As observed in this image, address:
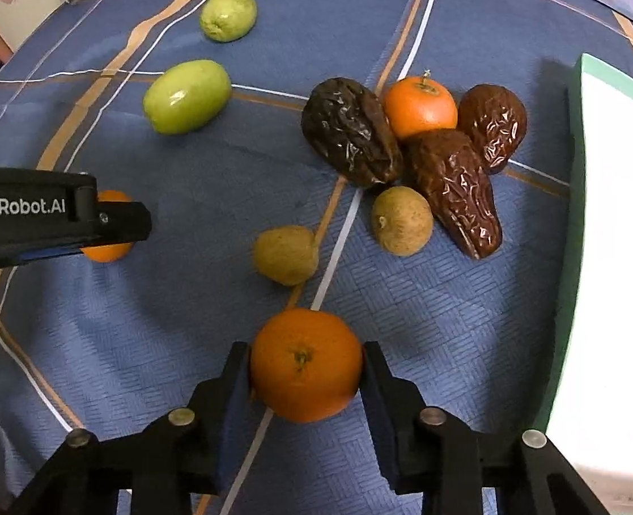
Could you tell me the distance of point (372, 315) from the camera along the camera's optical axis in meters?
0.134

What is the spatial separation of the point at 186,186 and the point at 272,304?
79 millimetres

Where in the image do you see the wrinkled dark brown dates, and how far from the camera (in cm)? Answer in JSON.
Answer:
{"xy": [352, 134], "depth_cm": 13.8}

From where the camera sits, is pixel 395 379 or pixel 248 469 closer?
pixel 395 379

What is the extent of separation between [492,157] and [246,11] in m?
0.184

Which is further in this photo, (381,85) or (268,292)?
(381,85)

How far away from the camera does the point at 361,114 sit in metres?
0.135

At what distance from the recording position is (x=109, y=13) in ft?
0.935

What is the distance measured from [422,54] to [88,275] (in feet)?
0.762

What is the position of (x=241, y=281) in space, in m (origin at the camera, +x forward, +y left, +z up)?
(0.146, 0.032, -0.010)

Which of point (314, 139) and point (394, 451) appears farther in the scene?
point (314, 139)

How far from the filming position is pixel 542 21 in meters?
0.182

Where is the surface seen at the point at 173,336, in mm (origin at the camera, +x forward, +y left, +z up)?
(141, 63, -35)

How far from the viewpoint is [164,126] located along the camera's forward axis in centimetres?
16.1

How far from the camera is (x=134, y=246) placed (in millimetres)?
160

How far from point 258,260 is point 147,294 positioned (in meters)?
0.063

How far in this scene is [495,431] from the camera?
11.1 centimetres

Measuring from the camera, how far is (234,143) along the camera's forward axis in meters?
0.173
